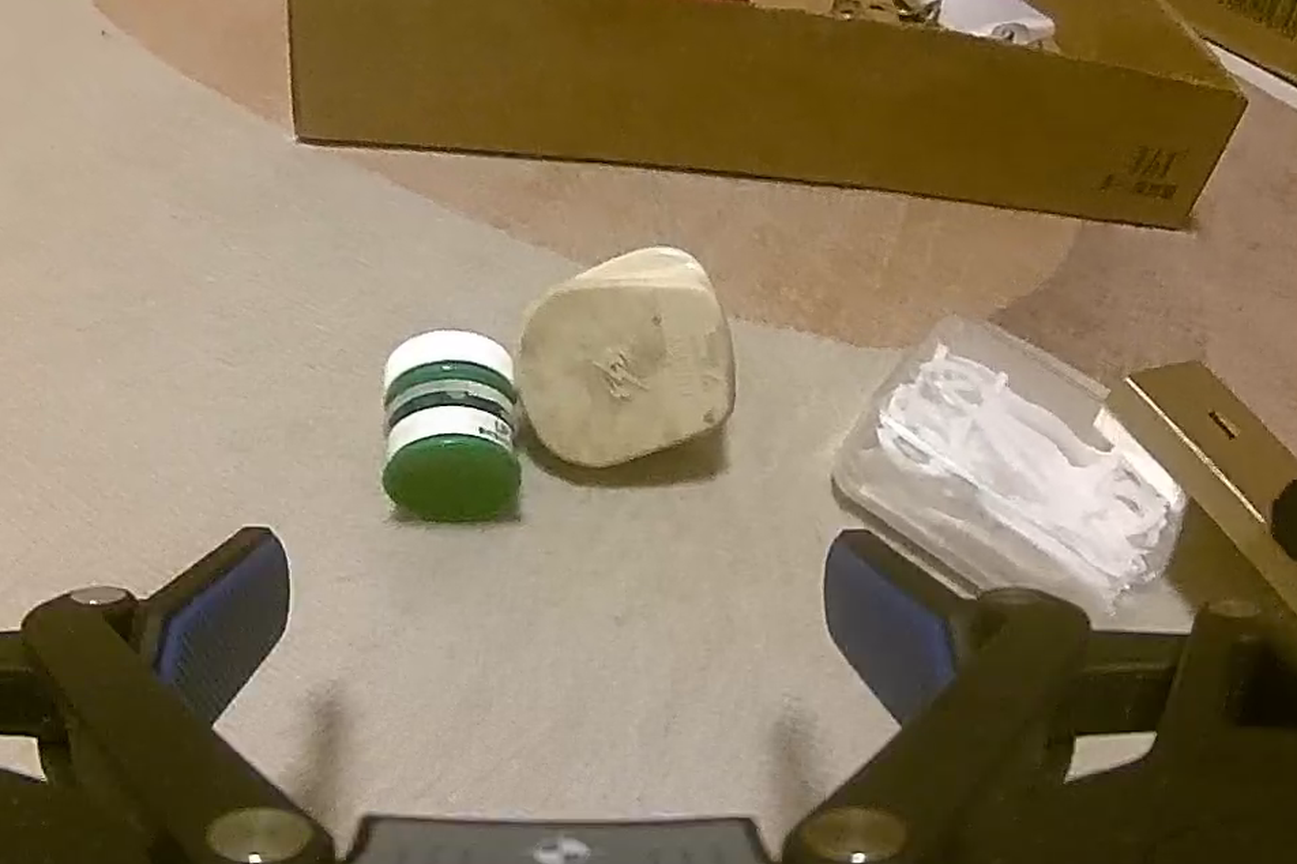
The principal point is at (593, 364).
Prompt: how far is the green-capped jar from the camera along each axis (x right, y up, z forward)? give three numbers in m.
Response: (-0.025, -0.019, 0.222)

